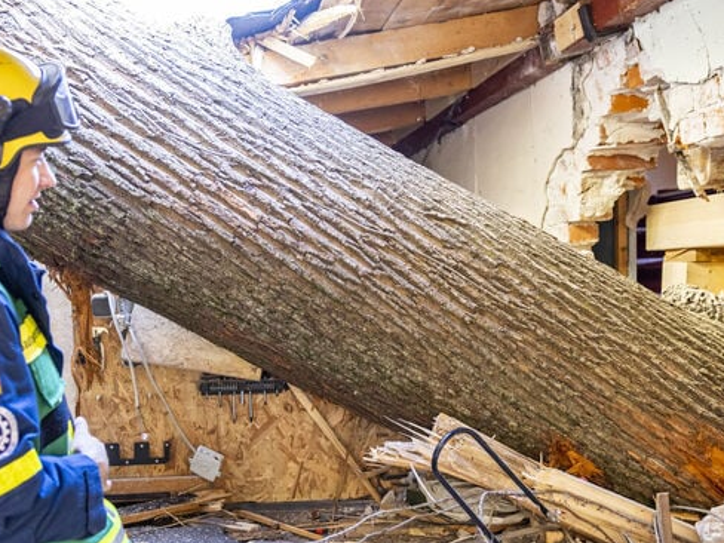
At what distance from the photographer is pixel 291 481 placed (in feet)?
9.60

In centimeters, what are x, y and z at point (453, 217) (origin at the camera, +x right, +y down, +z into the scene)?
(27, -16, 230)

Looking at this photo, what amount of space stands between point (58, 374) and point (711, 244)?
118 inches

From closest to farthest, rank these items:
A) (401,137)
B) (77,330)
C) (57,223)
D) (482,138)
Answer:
(57,223) < (77,330) < (482,138) < (401,137)

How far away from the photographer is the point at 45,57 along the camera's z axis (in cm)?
206

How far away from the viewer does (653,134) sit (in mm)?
3400

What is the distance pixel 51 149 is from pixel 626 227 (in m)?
3.61

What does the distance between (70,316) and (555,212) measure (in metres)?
2.29

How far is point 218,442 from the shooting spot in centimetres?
290

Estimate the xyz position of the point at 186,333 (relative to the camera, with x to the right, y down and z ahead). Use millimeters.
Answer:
(-663, 236, 2831)

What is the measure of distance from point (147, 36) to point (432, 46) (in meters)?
1.66

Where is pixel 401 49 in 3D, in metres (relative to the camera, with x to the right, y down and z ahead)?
(0.18, -1.01, 3.56)

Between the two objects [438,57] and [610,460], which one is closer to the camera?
[610,460]

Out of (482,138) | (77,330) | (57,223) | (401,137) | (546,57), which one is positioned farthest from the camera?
(401,137)

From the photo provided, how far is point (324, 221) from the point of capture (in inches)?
86.0

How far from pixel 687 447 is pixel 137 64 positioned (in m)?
1.95

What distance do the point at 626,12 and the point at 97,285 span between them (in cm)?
217

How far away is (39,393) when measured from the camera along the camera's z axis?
4.26ft

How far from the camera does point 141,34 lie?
2.23 m

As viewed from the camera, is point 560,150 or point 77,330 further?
point 560,150

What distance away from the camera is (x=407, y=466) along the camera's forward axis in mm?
2372

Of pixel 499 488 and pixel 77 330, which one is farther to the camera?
pixel 77 330

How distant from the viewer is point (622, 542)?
2232mm
